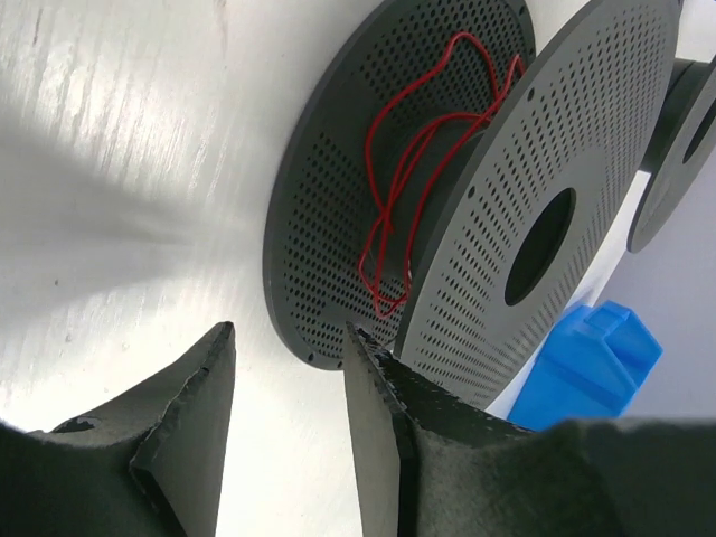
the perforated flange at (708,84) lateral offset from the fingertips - right by 25.6 centimeters
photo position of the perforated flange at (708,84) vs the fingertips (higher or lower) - higher
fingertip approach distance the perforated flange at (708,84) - 19.1 centimeters
